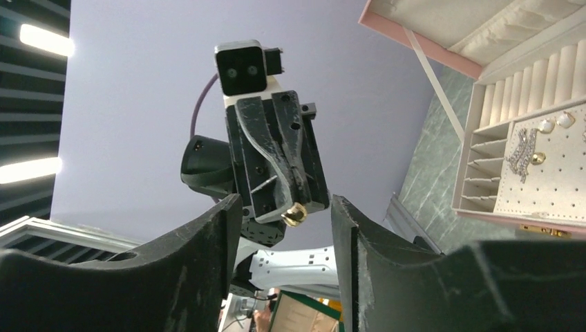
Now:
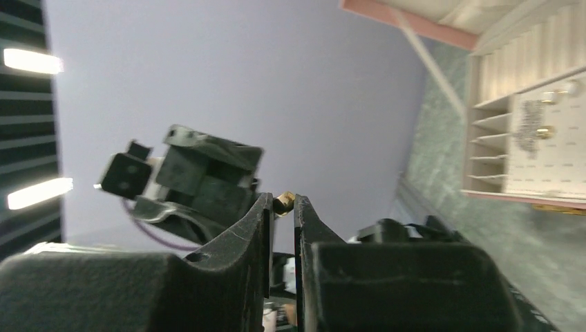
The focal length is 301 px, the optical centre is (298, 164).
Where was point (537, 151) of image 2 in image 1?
[527, 175]
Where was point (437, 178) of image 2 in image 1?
[429, 201]
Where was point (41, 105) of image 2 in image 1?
[49, 84]
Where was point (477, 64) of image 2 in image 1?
[480, 92]
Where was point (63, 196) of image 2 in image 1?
[55, 175]
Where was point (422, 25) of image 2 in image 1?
[433, 50]
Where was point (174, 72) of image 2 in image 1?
[187, 66]
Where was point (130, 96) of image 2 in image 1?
[140, 83]
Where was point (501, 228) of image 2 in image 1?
hidden
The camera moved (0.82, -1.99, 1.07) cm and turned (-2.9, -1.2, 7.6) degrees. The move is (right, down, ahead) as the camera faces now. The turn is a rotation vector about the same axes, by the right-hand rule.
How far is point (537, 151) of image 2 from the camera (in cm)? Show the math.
In image 1: (527, 175)
Lens distortion: small
Without the rotation = (527, 175) rotated by (2.9, 1.2, -7.6) degrees = (536, 128)
Shift in y = 128 − 151 = -23 px
Pixels from centre = 128 − 164 = -36 px
Depth = (focal length × move down − pixels from centre × move ahead) / shift = (301 × (-1.99) − (-36) × 1.07) / (-23) = (-598.99 − (-38.52)) / (-23) = -560.47 / (-23) = 24.4 cm
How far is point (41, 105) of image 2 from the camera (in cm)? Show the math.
In image 1: (49, 84)
Lens distortion: small
Without the rotation = (49, 84) rotated by (2.9, 1.2, -7.6) degrees = (47, 102)
Shift in x = 47 − 41 = 6 px, too small to triangulate
Depth ≈ 212.7 cm
